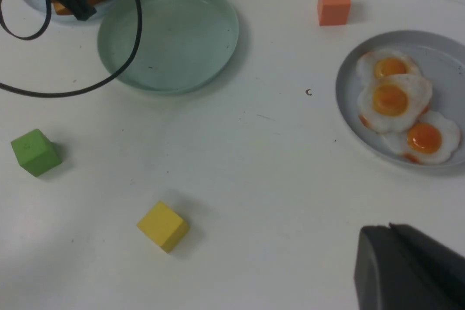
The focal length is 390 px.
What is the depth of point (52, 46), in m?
0.55
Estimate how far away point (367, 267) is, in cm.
9.2
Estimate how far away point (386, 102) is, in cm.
45.6
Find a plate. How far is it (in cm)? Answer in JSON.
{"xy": [459, 74], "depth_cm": 48.7}
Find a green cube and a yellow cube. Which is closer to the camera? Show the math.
Green cube: pixel (38, 158), depth ≈ 44.4 cm
Yellow cube: pixel (161, 224), depth ≈ 39.9 cm
Comparison: 39.9 < 44.4
Closer to the camera: yellow cube
